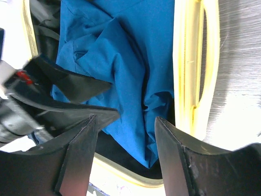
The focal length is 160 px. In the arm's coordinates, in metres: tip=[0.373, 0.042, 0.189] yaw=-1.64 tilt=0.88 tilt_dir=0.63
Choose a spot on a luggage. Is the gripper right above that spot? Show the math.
Luggage: at (185, 82)
Spot straight below the gripper: (170, 99)
Gap right in the picture ≈ 0.031 m
Gap up in the picture ≈ 0.030 m
Picture right, in the arm's axes = (cos(yaw), sin(yaw)) = (cos(-1.64), sin(-1.64)) = (-0.069, -0.998)
Picture up, in the arm's axes = (-sin(yaw), cos(yaw)) = (0.998, -0.069)
Move = gap right * picture right + gap up * picture up = 0.031 * (-0.069, -0.998) + 0.030 * (0.998, -0.069) = (0.028, -0.033) m
Goal = tip + move = (0.373, 0.042) + (0.028, -0.033) = (0.401, 0.009) m
Distance to move = sqrt(0.028^2 + (-0.033)^2) = 0.043 m
Lined up (within 0.02 m)? 0.043 >= 0.02, so no
